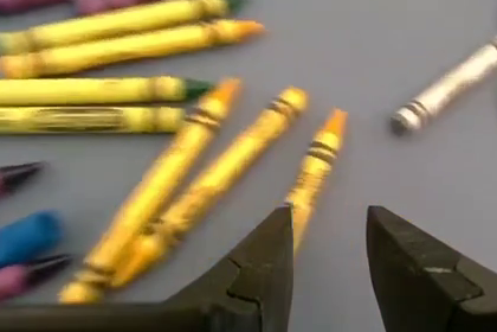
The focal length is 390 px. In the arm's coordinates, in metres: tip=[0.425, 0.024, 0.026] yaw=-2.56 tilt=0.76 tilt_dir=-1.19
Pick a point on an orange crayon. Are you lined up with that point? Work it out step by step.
Orange crayon: at (316, 167)
Going straight down, the gripper lands at: (309, 248)
Error right in the image ≈ 0.001 m
Error up in the image ≈ 0.028 m
Image right, in the arm's axes = (cos(yaw), sin(yaw)) = (cos(-2.56), sin(-2.56)) = (-0.836, -0.549)
Image up, in the arm's axes = (-sin(yaw), cos(yaw)) = (0.549, -0.836)
Move = error right · image right + error up · image up = 0.001 · (-0.836, -0.549) + 0.028 · (0.549, -0.836) = (0.015, -0.024) m
Target = tip + move = (0.425, 0.024) + (0.015, -0.024) = (0.440, 0.000) m
Distance to move = √(0.015² + (-0.024)²) = 0.028 m
Lined up (within 0.02 m)? 0.028 ≥ 0.02, so no
